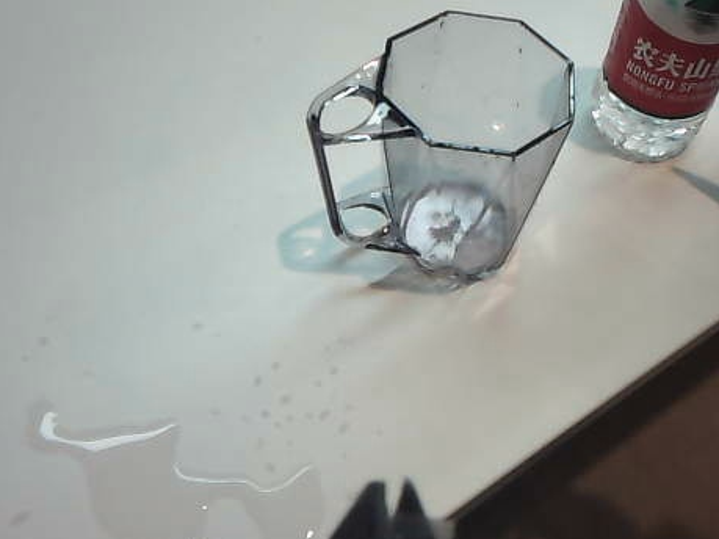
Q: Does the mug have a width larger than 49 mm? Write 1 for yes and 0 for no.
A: 1
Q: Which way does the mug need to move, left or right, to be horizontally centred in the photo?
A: left
